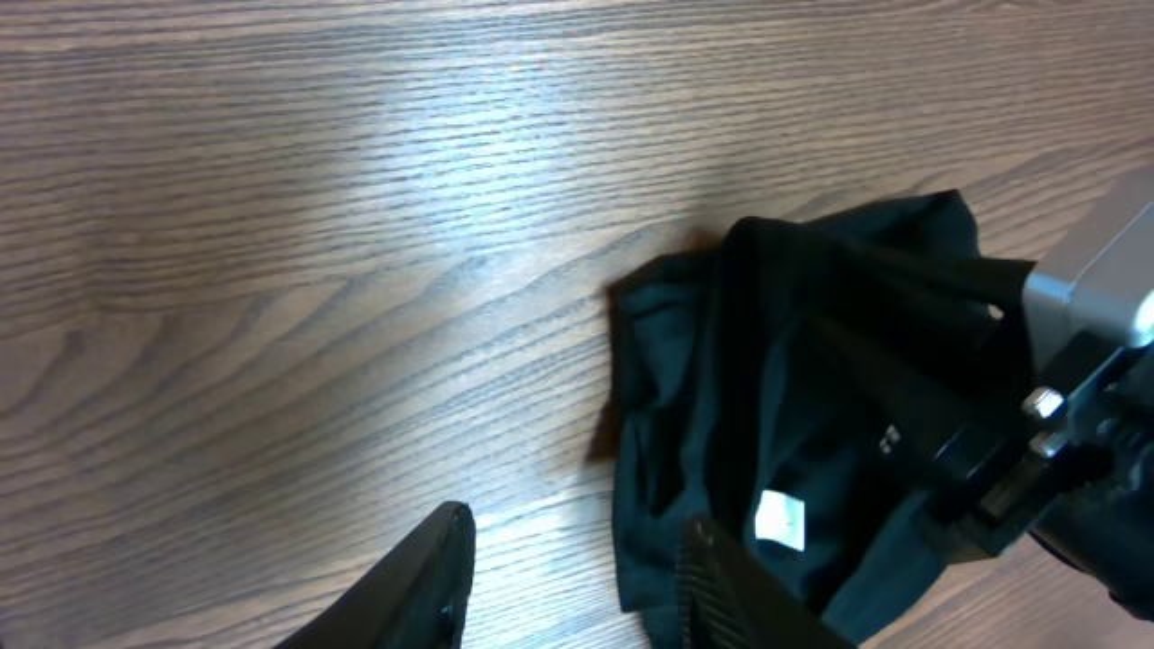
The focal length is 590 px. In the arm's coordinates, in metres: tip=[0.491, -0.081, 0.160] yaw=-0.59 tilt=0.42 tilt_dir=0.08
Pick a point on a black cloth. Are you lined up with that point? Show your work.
Black cloth: at (751, 420)
Spot straight below the gripper: (446, 331)
Offset right in the image ≈ 0.123 m
Offset up in the image ≈ -0.038 m
Image right, in the arm's axes = (cos(yaw), sin(yaw)) = (cos(-0.59), sin(-0.59)) = (0.831, -0.556)
Image up, in the arm's axes = (-sin(yaw), cos(yaw)) = (0.556, 0.831)
Move = offset right × image right + offset up × image up = 0.123 × (0.831, -0.556) + (-0.038) × (0.556, 0.831) = (0.081, -0.100) m
Goal = tip + move = (0.491, -0.081) + (0.081, -0.100) = (0.572, -0.181) m
Distance to move = √(0.081² + (-0.100)²) = 0.129 m
Lined up (within 0.02 m)? 0.129 ≥ 0.02, so no
